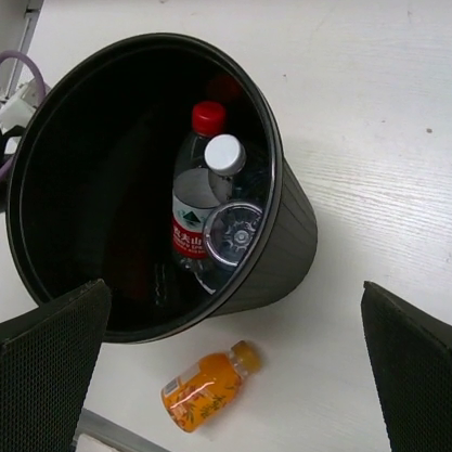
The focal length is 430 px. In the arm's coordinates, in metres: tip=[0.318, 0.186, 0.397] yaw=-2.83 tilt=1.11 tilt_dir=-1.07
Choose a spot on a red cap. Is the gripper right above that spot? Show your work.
Red cap: pixel (209, 112)
Spot straight below the gripper: (360, 314)
Offset right in the picture ≈ -0.106 m
Offset up in the picture ≈ 0.179 m
Picture right, in the arm's axes = (cos(yaw), sin(yaw)) = (cos(-2.83), sin(-2.83)) = (-0.952, -0.307)
Picture up, in the arm's axes = (-sin(yaw), cos(yaw)) = (0.307, -0.952)
Move = offset right × picture right + offset up × picture up = -0.106 × (-0.952, -0.307) + 0.179 × (0.307, -0.952) = (0.156, -0.138) m
Goal = tip + move = (0.318, 0.186) + (0.156, -0.138) = (0.474, 0.048) m
Length of the move = √(0.156² + (-0.138)²) = 0.208 m
Lined up (within 0.02 m)? 0.208 ≥ 0.02, so no
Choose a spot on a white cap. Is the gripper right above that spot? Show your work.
White cap: pixel (226, 157)
Spot straight below the gripper: (360, 314)
Offset right in the picture ≈ -0.074 m
Offset up in the picture ≈ 0.118 m
Picture right, in the arm's axes = (cos(yaw), sin(yaw)) = (cos(-2.83), sin(-2.83)) = (-0.952, -0.307)
Picture up, in the arm's axes = (-sin(yaw), cos(yaw)) = (0.307, -0.952)
Move = offset right × picture right + offset up × picture up = -0.074 × (-0.952, -0.307) + 0.118 × (0.307, -0.952) = (0.107, -0.090) m
Goal = tip + move = (0.318, 0.186) + (0.107, -0.090) = (0.425, 0.096) m
Length of the move = √(0.107² + (-0.090)²) = 0.140 m
Lined up (within 0.02 m)? 0.140 ≥ 0.02, so no
